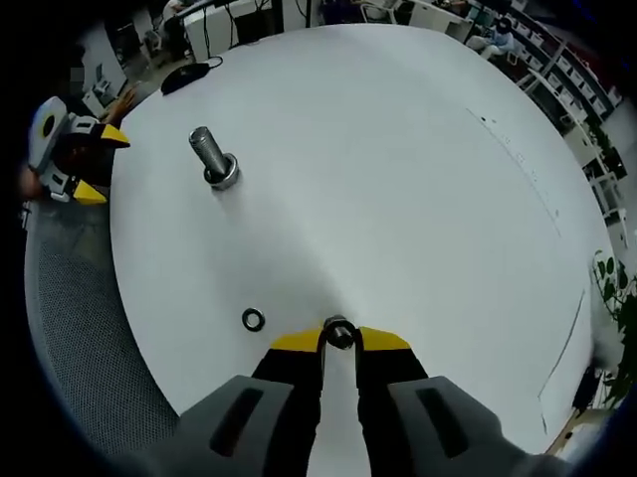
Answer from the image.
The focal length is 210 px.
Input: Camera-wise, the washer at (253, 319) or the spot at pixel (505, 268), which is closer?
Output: washer at (253, 319)
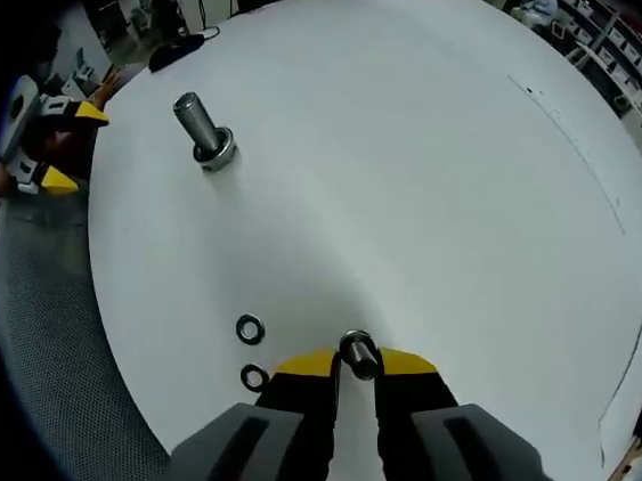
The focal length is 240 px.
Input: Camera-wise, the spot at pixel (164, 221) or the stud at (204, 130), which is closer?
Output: stud at (204, 130)
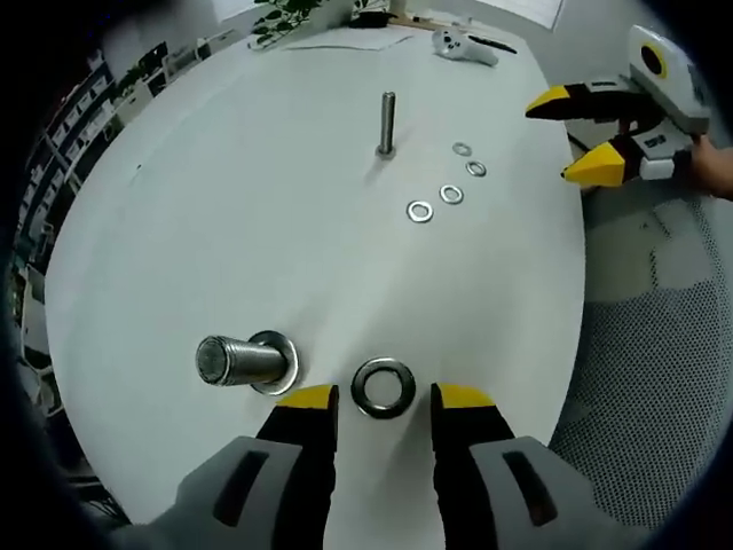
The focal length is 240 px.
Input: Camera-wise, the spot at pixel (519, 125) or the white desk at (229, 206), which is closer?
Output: white desk at (229, 206)
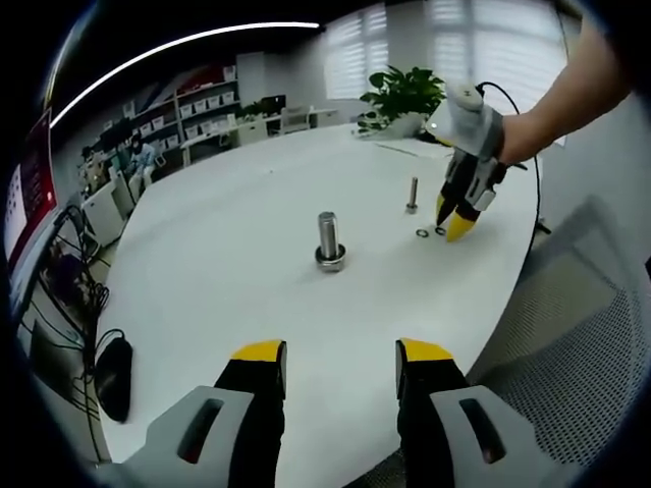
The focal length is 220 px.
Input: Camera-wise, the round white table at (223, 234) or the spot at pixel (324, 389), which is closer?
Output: spot at pixel (324, 389)
